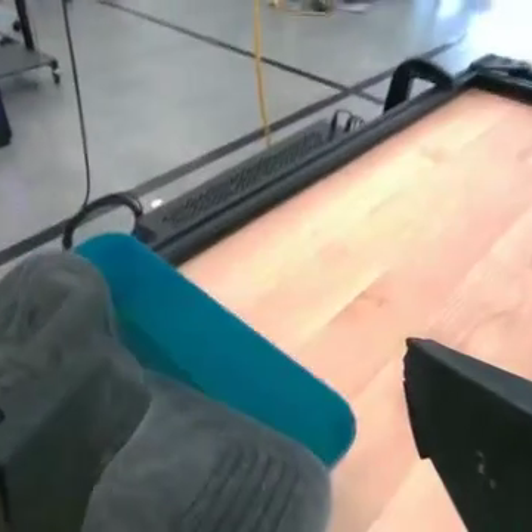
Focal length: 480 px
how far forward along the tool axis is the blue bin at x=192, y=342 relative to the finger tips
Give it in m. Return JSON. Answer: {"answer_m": 0.13}
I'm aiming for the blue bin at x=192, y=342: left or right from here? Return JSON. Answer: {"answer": "left"}
